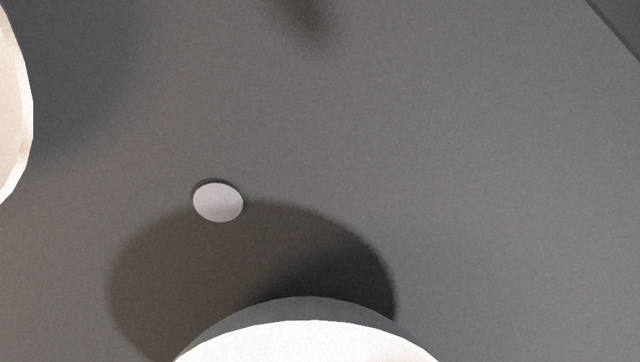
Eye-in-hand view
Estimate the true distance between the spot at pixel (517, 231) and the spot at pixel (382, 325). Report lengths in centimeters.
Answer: 7.9
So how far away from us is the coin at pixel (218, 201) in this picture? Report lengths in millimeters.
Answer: 196
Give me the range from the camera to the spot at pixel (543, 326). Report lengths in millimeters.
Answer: 255
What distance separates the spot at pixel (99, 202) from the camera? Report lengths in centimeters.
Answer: 19.7
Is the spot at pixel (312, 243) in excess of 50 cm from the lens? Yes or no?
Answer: No
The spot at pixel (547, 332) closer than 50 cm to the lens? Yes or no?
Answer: Yes
